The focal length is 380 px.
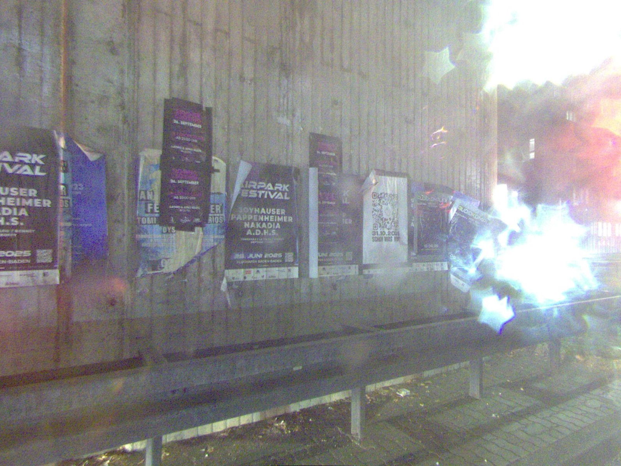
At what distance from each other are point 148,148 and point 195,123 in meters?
0.36

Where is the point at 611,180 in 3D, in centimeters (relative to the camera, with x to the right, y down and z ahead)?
(4069, -678, 5187)

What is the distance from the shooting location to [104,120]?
2.32 m

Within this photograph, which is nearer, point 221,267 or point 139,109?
point 139,109

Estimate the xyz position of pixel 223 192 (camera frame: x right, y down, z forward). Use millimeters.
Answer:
(-613, -272, 2693)

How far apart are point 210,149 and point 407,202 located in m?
1.97

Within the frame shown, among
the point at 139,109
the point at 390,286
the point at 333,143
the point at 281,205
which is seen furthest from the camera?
the point at 390,286

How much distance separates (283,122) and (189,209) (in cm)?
98

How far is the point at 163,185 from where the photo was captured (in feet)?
8.10

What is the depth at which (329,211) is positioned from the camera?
319 centimetres

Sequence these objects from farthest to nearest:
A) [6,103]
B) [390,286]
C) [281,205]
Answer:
1. [390,286]
2. [281,205]
3. [6,103]

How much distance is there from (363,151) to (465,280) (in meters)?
1.64

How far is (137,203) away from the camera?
2.41m

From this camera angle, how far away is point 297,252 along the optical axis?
3.03 meters

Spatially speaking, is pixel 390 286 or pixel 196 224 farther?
pixel 390 286

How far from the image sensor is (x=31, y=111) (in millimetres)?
2094

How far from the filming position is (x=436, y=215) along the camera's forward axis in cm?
393

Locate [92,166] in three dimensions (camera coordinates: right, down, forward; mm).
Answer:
(-1314, -384, 2305)

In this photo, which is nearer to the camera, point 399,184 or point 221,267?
point 221,267

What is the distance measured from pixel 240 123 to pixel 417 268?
214 centimetres

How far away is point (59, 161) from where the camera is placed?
7.26 ft

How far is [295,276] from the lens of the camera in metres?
3.00

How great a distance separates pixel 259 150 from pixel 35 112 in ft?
4.47
